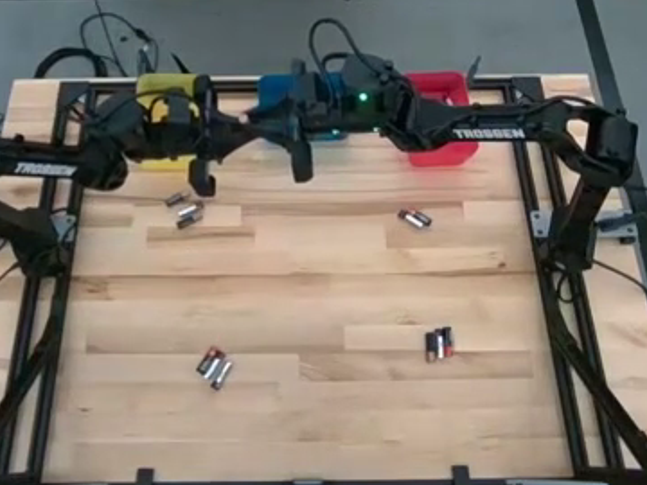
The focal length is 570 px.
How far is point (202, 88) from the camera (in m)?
0.88
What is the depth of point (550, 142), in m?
0.71
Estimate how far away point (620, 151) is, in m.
0.69
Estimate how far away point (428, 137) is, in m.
0.79
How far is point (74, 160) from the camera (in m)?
0.81
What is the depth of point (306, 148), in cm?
78.9
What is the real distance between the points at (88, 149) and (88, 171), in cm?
3.3
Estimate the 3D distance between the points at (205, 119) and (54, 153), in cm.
22.2
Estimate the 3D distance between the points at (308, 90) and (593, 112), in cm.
36.6
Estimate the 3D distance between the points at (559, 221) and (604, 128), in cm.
24.9
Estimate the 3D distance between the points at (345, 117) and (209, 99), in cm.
22.6
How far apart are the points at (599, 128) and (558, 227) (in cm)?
24.6
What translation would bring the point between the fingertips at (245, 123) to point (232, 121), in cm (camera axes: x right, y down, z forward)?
-2.0, -0.4, 1.1
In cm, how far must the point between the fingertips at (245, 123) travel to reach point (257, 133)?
2.8
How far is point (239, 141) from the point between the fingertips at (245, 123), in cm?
2.9
